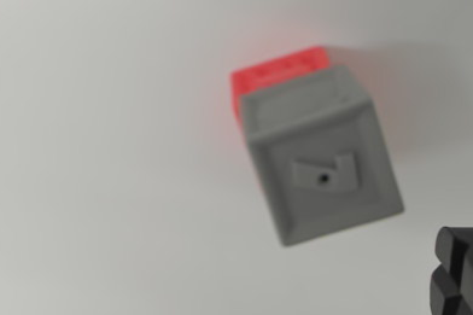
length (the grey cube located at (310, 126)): 7.3 centimetres
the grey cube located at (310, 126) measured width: 5.2 centimetres
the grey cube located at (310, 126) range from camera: 24.8 centimetres
